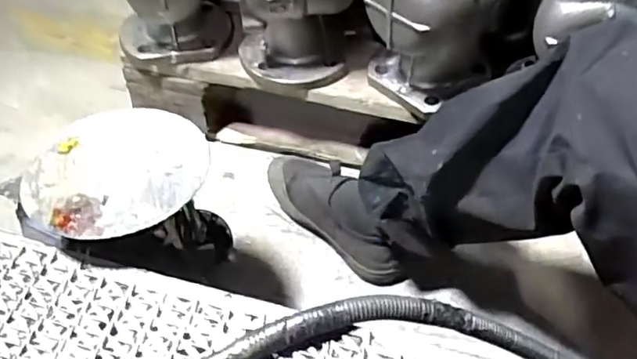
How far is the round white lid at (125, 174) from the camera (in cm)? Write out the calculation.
Edge pixels: (19, 193), (210, 154)
Physical size ≈ 17.9 cm
Size in pixels = √((210 - 19)² + (193 - 154)²) = 195 px
Focal length ≈ 590 px
Depth = focal length × physical size / size in pixels = 590 × 17.9 / 195 = 54.2 cm
